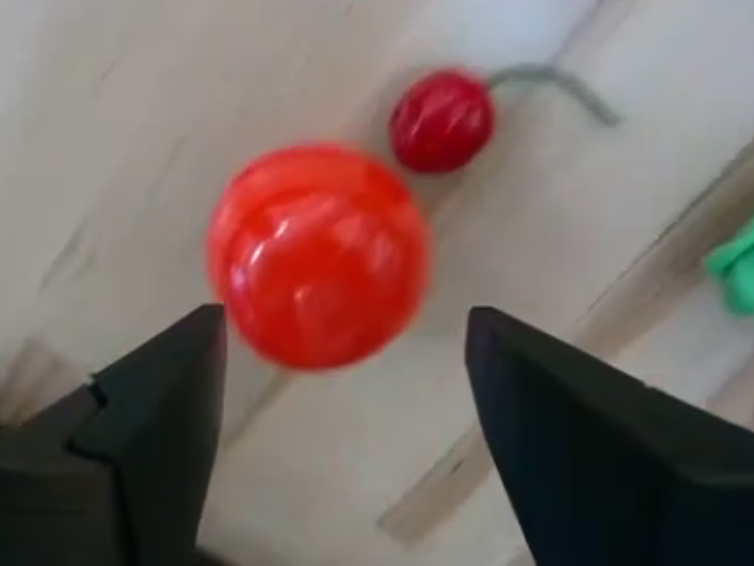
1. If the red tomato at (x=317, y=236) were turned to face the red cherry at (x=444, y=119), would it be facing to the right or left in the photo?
right
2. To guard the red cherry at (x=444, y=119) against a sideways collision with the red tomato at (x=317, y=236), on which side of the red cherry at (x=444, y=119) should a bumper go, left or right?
left
